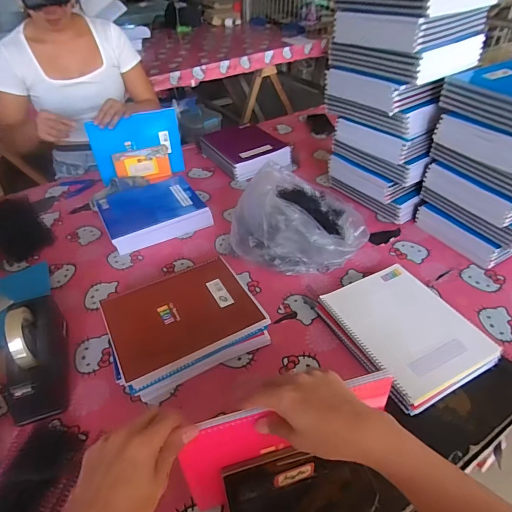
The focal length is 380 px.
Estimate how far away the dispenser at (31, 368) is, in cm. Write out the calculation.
Edge pixels: (34, 299), (37, 420)
Real span ≈ 20.9 cm
Apparent span = √((37 − 34)² + (420 − 299)²) = 121 px
Depth = focal length × real span / apparent span = 380 × 20.9 / 121 = 65.6 cm
